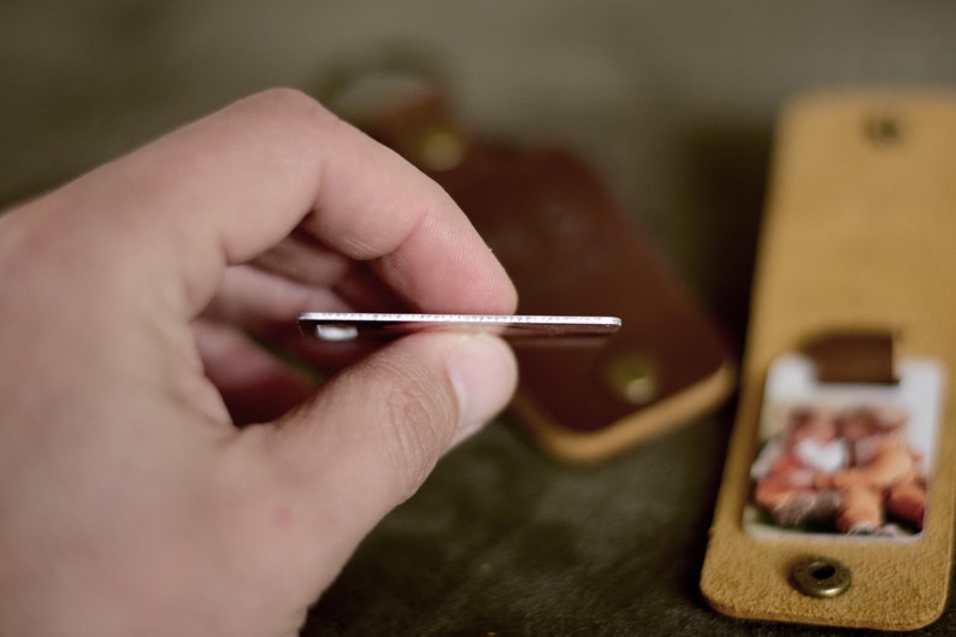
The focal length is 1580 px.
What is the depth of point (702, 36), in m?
0.40
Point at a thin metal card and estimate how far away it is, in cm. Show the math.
Position in the image: (458, 322)
Endpoints: (299, 324), (619, 326)
Size in the image = √((619 - 299)² + (326 - 324)²) = 320 px
Actual size ≈ 5.0 cm
Depth = focal length · actual size / size in the image = 1580 · 5.0 / 320 = 24.7 cm
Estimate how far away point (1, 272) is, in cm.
21.9
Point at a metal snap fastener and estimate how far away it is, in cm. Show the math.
Position in the image: (631, 377)
Endpoints: (607, 360), (656, 394)
Size in the image = √((656 - 607)² + (394 - 360)²) = 60 px
Actual size ≈ 1.1 cm
Depth = focal length · actual size / size in the image = 1580 · 1.1 / 60 = 29.0 cm
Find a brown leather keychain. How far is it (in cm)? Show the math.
Position in the image: (573, 278)
Endpoints: (425, 90), (674, 423)
Size in the image = √((674 - 425)² + (423 - 90)²) = 416 px
Actual size ≈ 7.8 cm
Depth = focal length · actual size / size in the image = 1580 · 7.8 / 416 = 29.6 cm
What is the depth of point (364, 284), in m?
0.27
